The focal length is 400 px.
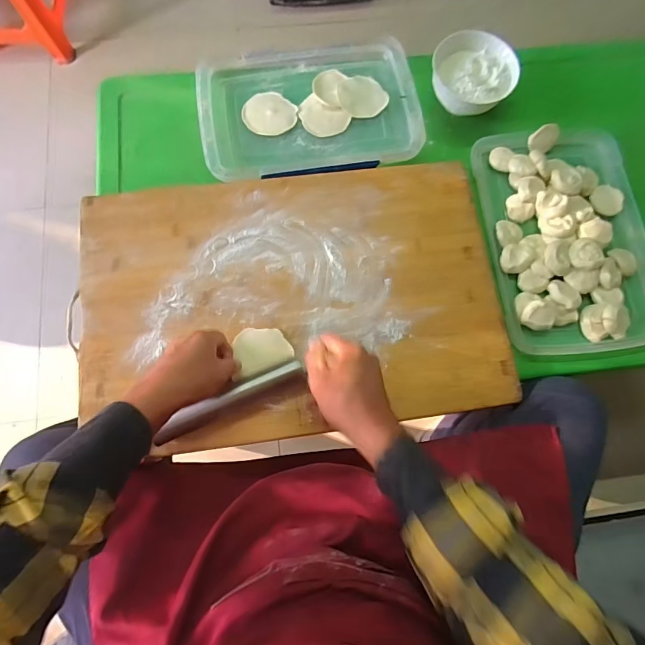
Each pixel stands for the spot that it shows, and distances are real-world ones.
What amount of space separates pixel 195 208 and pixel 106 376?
0.881 feet

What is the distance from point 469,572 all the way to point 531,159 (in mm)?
595

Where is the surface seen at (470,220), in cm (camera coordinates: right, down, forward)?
(22.6, -15.6, 61.8)

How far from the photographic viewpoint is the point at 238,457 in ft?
2.829

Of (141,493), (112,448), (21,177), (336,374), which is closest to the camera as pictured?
(112,448)

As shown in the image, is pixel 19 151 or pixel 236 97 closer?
pixel 236 97

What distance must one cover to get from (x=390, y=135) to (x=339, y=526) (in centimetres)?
58.8

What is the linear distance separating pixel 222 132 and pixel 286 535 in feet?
1.973

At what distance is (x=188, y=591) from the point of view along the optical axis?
0.422m

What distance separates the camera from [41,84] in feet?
3.995

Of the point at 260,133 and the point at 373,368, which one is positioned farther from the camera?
the point at 260,133

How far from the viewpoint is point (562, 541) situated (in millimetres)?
465

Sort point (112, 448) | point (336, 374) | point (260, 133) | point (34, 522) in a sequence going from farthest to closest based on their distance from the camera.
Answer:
point (260, 133) > point (336, 374) > point (112, 448) > point (34, 522)

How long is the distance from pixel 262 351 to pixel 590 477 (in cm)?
44.0

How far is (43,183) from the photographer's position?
114.2 cm

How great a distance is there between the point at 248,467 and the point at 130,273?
32.9 cm

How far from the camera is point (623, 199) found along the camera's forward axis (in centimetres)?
64.6

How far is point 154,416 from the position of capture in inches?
15.48

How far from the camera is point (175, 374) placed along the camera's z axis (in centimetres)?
41.7

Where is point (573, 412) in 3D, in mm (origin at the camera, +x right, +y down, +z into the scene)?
(320, 115, 516)

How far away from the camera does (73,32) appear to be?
1.254m

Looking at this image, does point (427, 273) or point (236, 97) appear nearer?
point (427, 273)

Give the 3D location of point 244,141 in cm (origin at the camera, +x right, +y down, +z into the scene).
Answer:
(-12.6, -29.5, 66.0)
